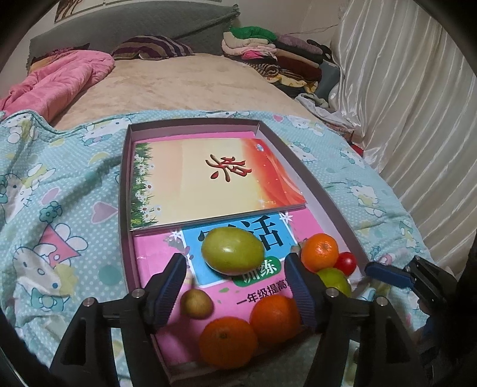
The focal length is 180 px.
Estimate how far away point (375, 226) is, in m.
0.241
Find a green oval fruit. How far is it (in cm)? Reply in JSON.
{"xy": [232, 250], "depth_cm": 13.4}
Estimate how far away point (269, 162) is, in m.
0.255
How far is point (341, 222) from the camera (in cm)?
19.8
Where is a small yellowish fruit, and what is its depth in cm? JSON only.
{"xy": [197, 304], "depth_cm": 11.5}
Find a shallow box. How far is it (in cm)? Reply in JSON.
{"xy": [124, 185], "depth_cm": 15.9}
